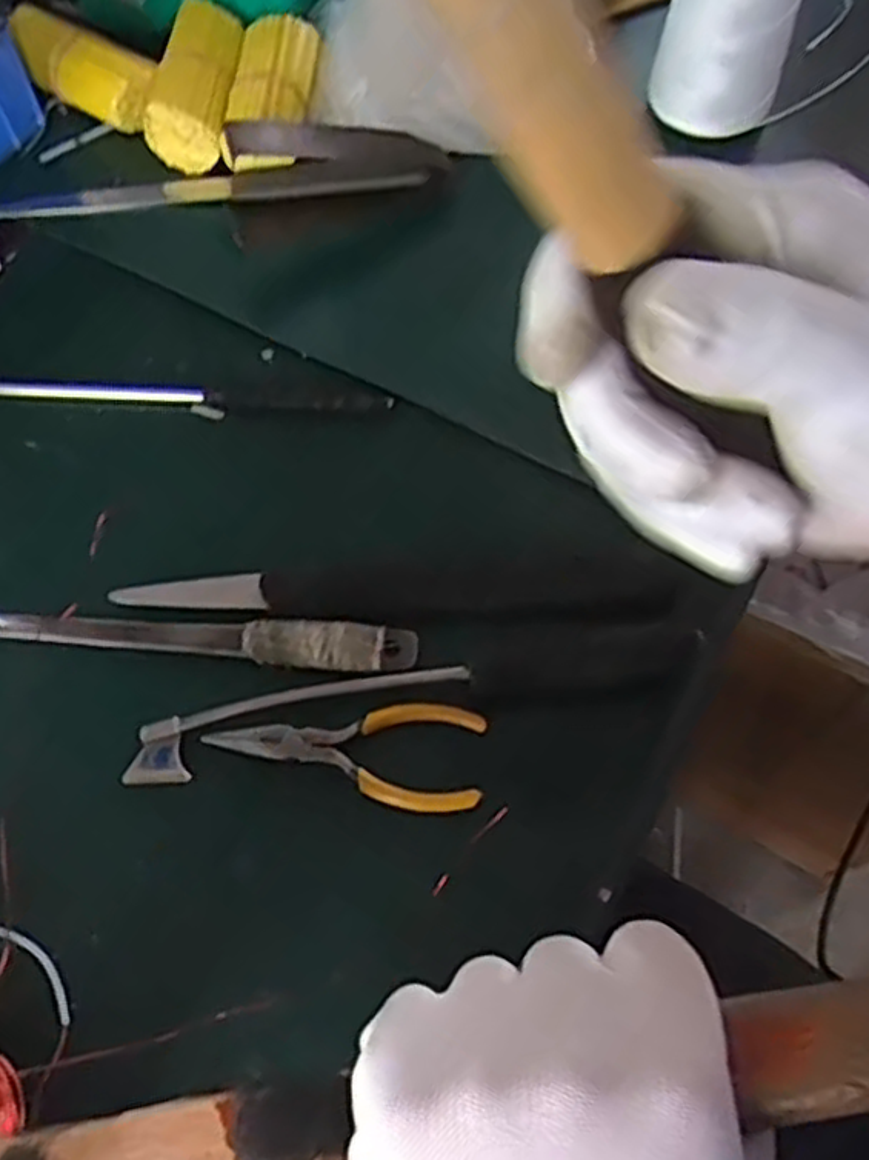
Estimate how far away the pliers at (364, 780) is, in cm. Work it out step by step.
Edges: (205, 735), (481, 735)
True size across the line of sight ≈ 12.1 cm
Apparent size = 481 - 205 = 276 px
Focal length ≈ 950 px
Distance = focal length × true size / apparent size = 950 × 12.1 / 276 = 41.6 cm
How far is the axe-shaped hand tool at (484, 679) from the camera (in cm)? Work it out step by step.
Edges: (132, 759), (696, 635)
True size across the line of sight ≈ 25.5 cm
Apparent size = √((696 - 132)² + (759 - 635)²) = 577 px
Distance = focal length × true size / apparent size = 950 × 25.5 / 577 = 42.0 cm
